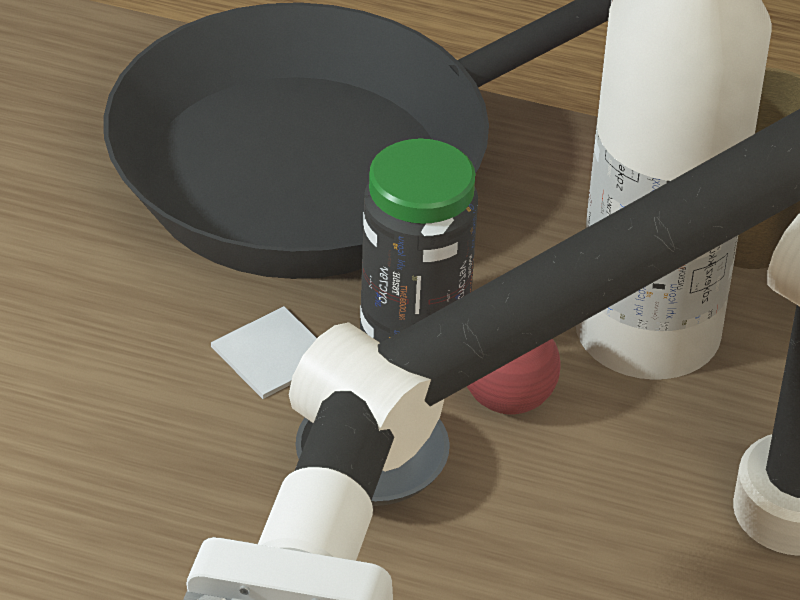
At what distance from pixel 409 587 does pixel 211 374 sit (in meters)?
0.20

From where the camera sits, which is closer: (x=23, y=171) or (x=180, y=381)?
(x=180, y=381)

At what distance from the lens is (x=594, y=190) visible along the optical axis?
152.6 cm

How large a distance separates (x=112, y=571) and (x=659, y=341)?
1.134 ft

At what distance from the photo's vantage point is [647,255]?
51.63 inches

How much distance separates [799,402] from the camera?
1.43 m

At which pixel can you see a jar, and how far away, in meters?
[416,234], 1.500 meters

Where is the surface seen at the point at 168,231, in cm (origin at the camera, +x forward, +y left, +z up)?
(165.3, 14.2, 4.2)

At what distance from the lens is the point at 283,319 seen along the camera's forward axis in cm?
160.4

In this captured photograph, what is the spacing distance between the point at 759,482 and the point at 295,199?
37.0 cm

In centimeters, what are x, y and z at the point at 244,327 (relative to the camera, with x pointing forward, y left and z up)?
(159.8, 9.2, -1.6)

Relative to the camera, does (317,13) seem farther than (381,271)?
Yes

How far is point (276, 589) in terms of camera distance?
1220 mm

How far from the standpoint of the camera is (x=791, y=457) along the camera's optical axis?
1.45 metres

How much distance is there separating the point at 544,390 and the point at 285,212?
0.767ft

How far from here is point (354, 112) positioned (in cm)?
174.5

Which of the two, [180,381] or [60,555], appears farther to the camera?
[180,381]

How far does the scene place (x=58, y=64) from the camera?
1.78 meters
